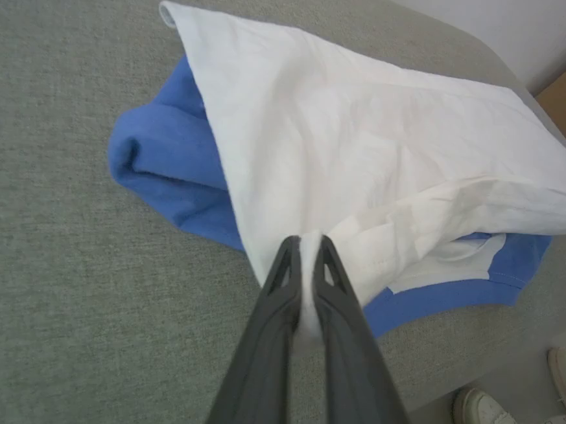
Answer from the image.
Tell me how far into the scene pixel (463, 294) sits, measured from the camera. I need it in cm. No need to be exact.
Somewhere near 22cm.

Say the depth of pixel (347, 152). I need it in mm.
180mm or so.

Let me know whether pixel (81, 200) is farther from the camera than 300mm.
no

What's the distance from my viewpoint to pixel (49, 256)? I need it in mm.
It's roughly 146mm from the lens.

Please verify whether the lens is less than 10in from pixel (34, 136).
yes

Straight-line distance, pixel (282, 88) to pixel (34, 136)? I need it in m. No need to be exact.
Estimated: 0.12m.

